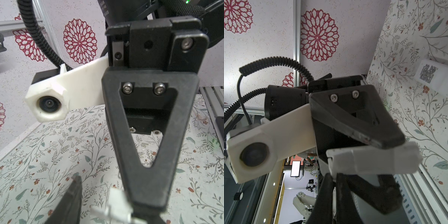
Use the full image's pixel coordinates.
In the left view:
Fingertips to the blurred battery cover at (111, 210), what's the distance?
0.038 m in a straight line.
